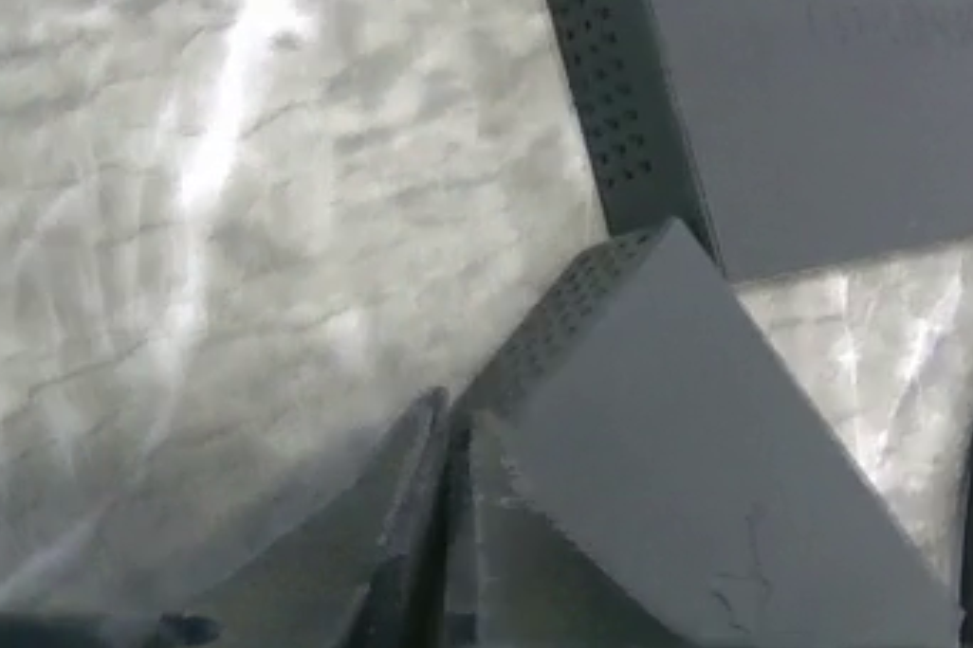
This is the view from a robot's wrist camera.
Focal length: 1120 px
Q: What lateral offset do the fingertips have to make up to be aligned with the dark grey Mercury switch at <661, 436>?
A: About 3 cm right.
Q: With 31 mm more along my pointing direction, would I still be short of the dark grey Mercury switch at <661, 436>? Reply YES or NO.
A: NO.
